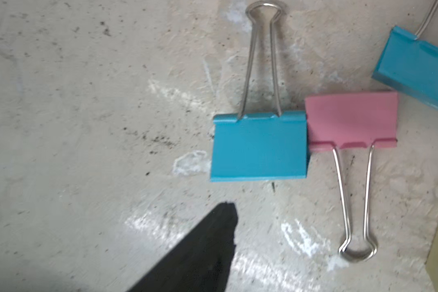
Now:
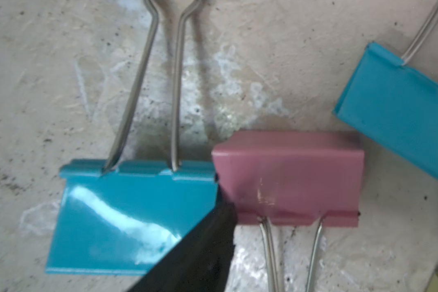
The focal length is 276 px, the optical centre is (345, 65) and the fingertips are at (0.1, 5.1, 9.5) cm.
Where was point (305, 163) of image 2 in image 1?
[360, 103]
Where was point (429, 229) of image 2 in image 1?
out of view
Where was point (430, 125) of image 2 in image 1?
out of view
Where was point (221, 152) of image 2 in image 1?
[309, 100]
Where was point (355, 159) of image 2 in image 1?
[392, 98]
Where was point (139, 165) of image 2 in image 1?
[257, 114]
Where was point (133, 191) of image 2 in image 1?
[257, 130]
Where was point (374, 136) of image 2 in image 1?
[402, 85]
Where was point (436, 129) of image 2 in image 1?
out of view
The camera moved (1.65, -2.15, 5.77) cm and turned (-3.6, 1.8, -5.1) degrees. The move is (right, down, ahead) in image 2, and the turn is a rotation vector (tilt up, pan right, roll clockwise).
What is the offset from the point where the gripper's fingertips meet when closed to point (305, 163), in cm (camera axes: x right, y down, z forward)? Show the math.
Same point in image 1: (360, 103)
Lens distortion: small
Corrected for the turn = (360, 103) rotated by (3.6, -1.8, 5.1) degrees = (349, 86)
Parallax in y = 86 - 163 = -77 px
Pixels from centre = 86 - 65 = 21 px
Depth = (focal length * move down - pixels from centre * move ahead) / parallax = (276 * (-2.15) - 21 * 5.77) / (-77) = (-593.4 - 121.17) / (-77) = -714.57 / (-77) = 9.3 cm
Right of the camera: about -1.4 cm
Down from the camera: about 3.1 cm
From the fingertips = (right, down, depth) - fingertips = (-1.4, 3.1, 9.3) - (0.1, 5.1, 9.5) = (-1.5, -2.0, -0.2) cm
Between the fingers? no
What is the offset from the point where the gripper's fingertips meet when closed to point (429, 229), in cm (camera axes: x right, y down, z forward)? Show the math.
Same point in image 1: out of view, so can't triangulate
Depth by eye: about 12.2 cm
Right of the camera: about 3.7 cm
Down from the camera: about 6.8 cm
From the fingertips = (right, down, depth) - fingertips = (3.7, 6.8, 12.2) - (0.1, 5.1, 9.5) = (3.6, 1.7, 2.7) cm
Between the fingers? no
